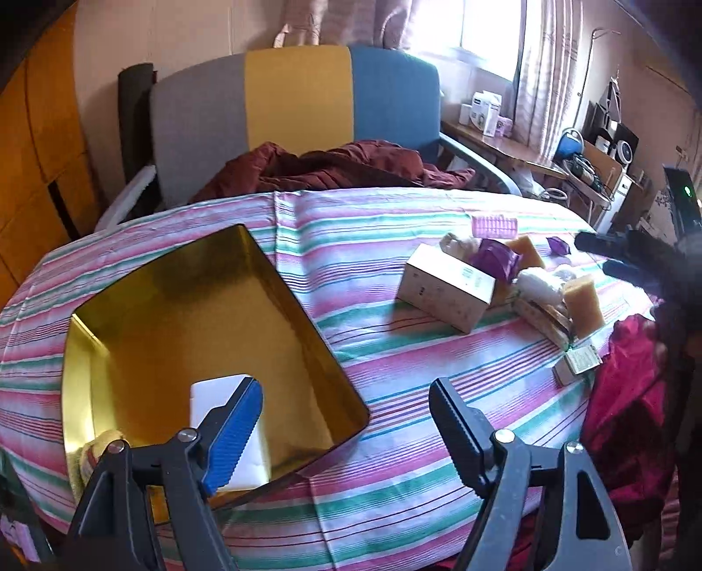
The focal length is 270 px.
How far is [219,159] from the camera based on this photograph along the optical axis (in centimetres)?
78.7

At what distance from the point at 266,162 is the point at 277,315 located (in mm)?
449

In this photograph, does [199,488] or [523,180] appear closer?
[199,488]

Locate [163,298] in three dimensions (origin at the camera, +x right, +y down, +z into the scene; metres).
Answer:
(-0.236, -0.012, 0.296)

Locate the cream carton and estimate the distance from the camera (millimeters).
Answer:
(448, 286), 262 millimeters

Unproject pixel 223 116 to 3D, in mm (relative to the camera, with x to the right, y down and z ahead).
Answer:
(-419, -662, 693)

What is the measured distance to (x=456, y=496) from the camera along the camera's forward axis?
172 mm

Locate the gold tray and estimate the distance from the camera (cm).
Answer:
(307, 316), 22.0 cm

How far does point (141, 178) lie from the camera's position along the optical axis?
652mm

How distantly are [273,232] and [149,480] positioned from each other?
37.1cm

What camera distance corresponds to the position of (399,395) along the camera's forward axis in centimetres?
23.2

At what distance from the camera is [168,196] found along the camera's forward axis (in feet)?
2.664

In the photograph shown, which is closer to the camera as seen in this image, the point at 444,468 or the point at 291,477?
the point at 291,477

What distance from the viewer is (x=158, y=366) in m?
0.238

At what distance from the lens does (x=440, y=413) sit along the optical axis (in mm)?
97

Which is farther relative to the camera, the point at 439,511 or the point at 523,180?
the point at 523,180

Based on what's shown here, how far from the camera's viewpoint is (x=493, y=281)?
0.268m

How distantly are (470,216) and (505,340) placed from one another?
0.286 m

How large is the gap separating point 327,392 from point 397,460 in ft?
0.285
